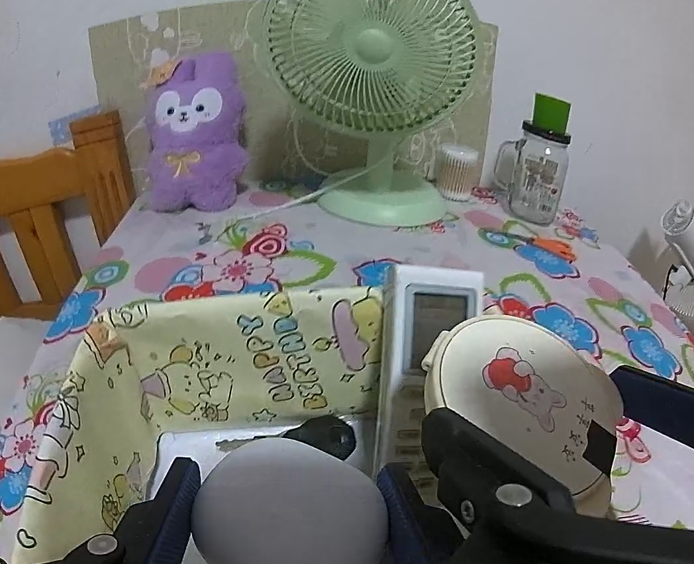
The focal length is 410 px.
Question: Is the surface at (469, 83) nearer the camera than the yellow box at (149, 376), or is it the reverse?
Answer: The yellow box at (149, 376) is nearer the lens.

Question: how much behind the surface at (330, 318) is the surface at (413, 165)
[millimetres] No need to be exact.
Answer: The surface at (413, 165) is farther by 443 mm.

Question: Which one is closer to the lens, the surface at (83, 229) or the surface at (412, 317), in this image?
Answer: The surface at (412, 317) sits closer.

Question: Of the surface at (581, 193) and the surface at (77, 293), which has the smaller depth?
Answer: The surface at (77, 293) is in front.

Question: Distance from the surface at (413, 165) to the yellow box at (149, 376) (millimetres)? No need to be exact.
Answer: approx 549 mm

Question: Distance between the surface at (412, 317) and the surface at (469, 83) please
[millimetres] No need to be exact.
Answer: It comes to 320 mm.

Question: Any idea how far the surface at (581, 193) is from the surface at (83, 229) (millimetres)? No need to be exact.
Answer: It comes to 901 mm.

